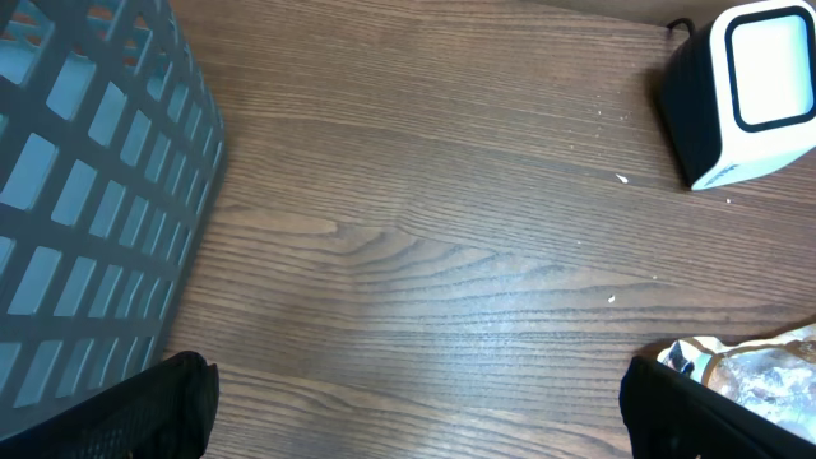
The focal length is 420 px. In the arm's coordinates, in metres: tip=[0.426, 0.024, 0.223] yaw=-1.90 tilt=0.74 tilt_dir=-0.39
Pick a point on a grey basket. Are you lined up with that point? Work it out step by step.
Grey basket: pixel (111, 125)
Spot straight below the gripper: (391, 357)
Error right in the image ≈ -0.127 m
Error up in the image ≈ 0.098 m
Image right, in the arm's axes = (cos(yaw), sin(yaw)) = (cos(-1.90), sin(-1.90)) = (-0.323, -0.946)
Image up, in the arm's axes = (-sin(yaw), cos(yaw)) = (0.946, -0.323)
Move = error right × image right + error up × image up = -0.127 × (-0.323, -0.946) + 0.098 × (0.946, -0.323) = (0.134, 0.088) m
Target = tip + move = (0.426, 0.024) + (0.134, 0.088) = (0.560, 0.112) m
Distance to move = √(0.134² + 0.088²) = 0.160 m
Lined up (within 0.02 m)? 0.160 ≥ 0.02, so no
